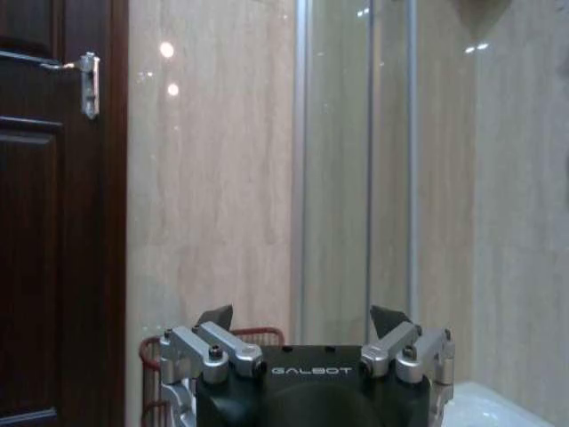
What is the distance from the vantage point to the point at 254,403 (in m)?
0.115

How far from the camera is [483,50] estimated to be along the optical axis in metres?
1.150

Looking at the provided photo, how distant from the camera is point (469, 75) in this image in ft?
3.739

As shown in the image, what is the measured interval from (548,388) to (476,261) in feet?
1.188

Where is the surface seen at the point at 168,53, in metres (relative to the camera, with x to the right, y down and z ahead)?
(-0.343, -0.353, 0.822)

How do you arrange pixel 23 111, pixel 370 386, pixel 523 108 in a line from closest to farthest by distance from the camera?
pixel 370 386
pixel 23 111
pixel 523 108

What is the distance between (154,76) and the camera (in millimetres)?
810

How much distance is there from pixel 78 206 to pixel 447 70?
4.290ft

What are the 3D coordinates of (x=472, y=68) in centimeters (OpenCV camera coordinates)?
(73.5, -44.7, 114.5)

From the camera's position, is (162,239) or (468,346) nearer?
(162,239)

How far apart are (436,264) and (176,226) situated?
3.048 feet

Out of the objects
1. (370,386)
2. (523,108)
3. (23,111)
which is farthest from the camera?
(523,108)

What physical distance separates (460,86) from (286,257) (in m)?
0.859

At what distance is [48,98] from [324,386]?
99.1 cm

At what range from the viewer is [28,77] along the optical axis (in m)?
0.771

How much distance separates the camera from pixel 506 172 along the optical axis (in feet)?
3.458

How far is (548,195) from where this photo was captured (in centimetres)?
94.2

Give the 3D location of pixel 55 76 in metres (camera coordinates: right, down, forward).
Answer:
(-0.642, -0.294, 0.789)

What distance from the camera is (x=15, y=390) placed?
77.4 centimetres

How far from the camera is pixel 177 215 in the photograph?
32.69 inches

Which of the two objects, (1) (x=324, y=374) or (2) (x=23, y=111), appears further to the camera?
(2) (x=23, y=111)

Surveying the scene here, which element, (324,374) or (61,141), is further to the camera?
(61,141)

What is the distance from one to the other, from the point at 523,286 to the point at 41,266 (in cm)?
150.8
